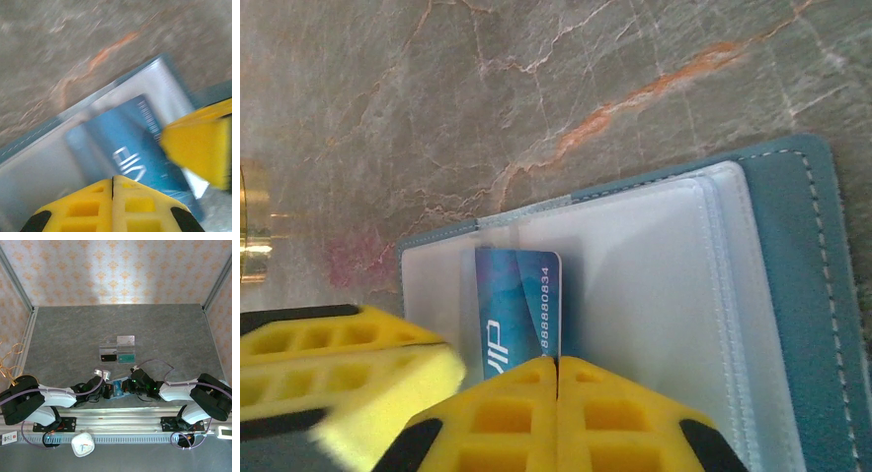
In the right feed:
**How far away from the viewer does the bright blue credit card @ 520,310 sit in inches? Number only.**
4.1

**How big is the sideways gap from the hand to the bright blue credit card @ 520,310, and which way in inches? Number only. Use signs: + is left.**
0.4

